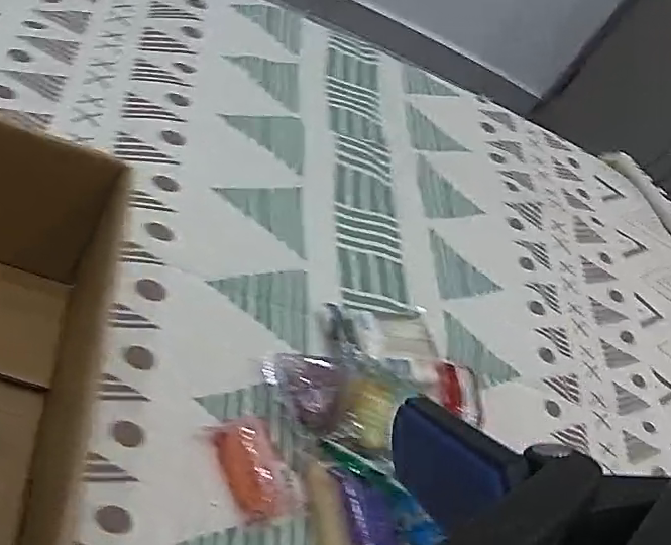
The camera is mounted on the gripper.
How far does the spot at pixel 93,457 lie from the point of view of this shot? Roughly is fine.
I'd estimate 34 centimetres.
Which one is farther, camera-wise: the spot at pixel 140,164 or the spot at pixel 35,364?
The spot at pixel 140,164.
What's the additional depth of the spot at pixel 458,121 compared with the spot at pixel 250,280? Roughly is fine.
by 26 centimetres
